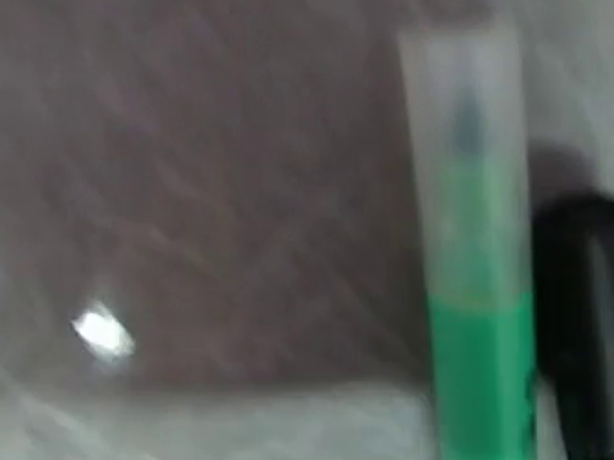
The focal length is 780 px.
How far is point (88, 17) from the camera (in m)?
0.098
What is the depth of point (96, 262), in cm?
10.8
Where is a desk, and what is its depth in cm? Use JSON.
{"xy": [24, 125], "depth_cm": 10.1}
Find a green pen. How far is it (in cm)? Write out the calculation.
Pixel: (479, 382)
Opposite edges: (431, 360), (533, 350)
Size in the image = √((533 − 431)² + (360 − 350)²) = 102 px
True size ≈ 1.4 cm
Distance from the camera = focal length × true size / size in the image = 780 × 1.4 / 102 = 10.7 cm
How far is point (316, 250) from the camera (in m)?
0.110
